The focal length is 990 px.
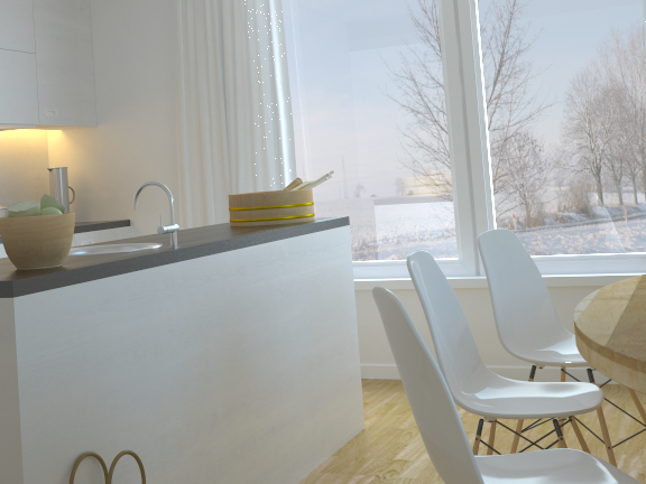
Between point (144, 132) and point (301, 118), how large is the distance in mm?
1020

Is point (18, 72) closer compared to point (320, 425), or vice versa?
point (320, 425)

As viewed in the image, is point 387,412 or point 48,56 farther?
point 48,56

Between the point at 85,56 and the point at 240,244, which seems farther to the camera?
the point at 85,56

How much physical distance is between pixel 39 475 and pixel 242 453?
1120 millimetres

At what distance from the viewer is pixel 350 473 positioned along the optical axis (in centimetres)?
396

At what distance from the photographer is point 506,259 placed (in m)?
3.78

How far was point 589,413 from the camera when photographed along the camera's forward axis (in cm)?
466

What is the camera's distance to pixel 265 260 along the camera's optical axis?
367 cm

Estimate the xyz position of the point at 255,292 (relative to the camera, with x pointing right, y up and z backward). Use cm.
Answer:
(-24, -18, -357)

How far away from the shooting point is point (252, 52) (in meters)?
5.67

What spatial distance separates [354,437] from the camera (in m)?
4.47

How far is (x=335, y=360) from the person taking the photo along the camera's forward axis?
4.31 m

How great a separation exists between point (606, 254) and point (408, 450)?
5.58 ft

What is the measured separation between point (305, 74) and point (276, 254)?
2.24 meters

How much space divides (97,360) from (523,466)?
43.1 inches

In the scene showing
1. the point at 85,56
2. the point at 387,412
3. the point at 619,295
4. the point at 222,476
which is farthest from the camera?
the point at 85,56

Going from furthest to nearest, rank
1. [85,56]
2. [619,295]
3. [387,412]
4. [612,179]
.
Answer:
1. [85,56]
2. [612,179]
3. [387,412]
4. [619,295]

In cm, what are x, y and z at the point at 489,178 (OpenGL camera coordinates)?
(89, 34, -542)

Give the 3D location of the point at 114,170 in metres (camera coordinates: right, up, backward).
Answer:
(-1.31, 0.44, -6.16)

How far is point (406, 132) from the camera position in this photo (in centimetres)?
557

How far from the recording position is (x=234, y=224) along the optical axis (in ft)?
14.2

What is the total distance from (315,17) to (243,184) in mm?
1062
